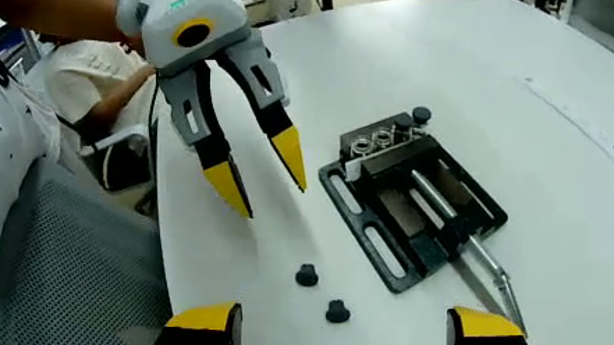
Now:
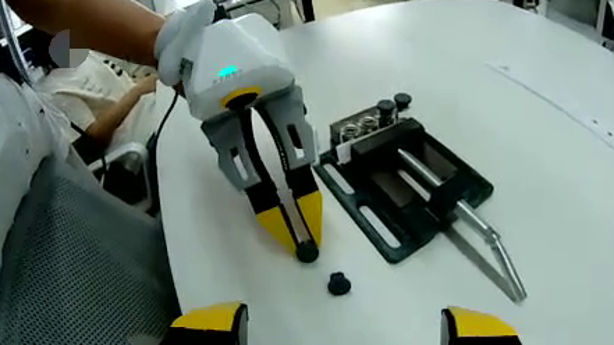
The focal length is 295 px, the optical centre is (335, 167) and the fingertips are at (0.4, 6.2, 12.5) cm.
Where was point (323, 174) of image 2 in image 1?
[329, 187]
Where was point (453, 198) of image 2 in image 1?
[465, 230]
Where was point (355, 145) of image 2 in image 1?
[366, 163]
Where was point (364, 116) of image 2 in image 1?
[378, 129]
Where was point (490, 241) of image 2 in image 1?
[499, 282]
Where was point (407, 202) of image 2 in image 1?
[416, 231]
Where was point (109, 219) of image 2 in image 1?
[103, 223]
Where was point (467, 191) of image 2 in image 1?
[481, 225]
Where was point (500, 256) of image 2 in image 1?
[507, 298]
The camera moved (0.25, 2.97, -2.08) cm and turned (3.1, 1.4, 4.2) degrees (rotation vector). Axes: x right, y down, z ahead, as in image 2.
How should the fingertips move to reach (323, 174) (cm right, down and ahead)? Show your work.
In image 1: (329, 187)
Lens distortion: small
Corrected for the turn = (329, 187) rotated by (-3.1, -1.4, -4.2) degrees = (324, 204)
Disparity in y = 204 - 174 = 30 px
Pixels from centre = 204 - 167 = 37 px
Depth = (focal length * move down - pixels from centre * move ahead) / disparity = (295 * 2.97 - 37 * (-2.08)) / 30 = (876.15 - (-76.96)) / 30 = 953.11 / 30 = 31.8 cm
Right of the camera = (x - centre x) * depth / focal length = (323 - 335) * 31.8 / 295 = -1.3 cm
Down from the camera = (y - centre y) * depth / focal length = (174 - 167) * 31.8 / 295 = 0.8 cm
Offset = (right, down, depth) - fingertips = (-1.3, 0.8, 31.8) - (0.4, 6.2, 12.5) = (-1.7, -5.4, 19.3) cm
Would the fingertips close on that exact spot? no
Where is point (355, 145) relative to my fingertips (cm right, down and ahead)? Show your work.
In image 1: (366, 163)
Lens distortion: small
Corrected for the turn = (366, 163) rotated by (-3.1, -1.4, -4.2) degrees = (359, 177)
Disparity in y = 177 - 145 = 32 px
Pixels from centre = 177 - 167 = 10 px
Depth = (focal length * move down - pixels from centre * move ahead) / disparity = (295 * 2.97 - 10 * (-2.08)) / 32 = (876.15 - (-20.8)) / 32 = 896.95 / 32 = 28.0 cm
Right of the camera = (x - centre x) * depth / focal length = (355 - 335) * 28.0 / 295 = 1.9 cm
Down from the camera = (y - centre y) * depth / focal length = (145 - 167) * 28.0 / 295 = -2.1 cm
Offset = (right, down, depth) - fingertips = (1.9, -2.1, 28.0) - (0.4, 6.2, 12.5) = (1.5, -8.3, 15.5) cm
Would the fingertips close on that exact spot? no
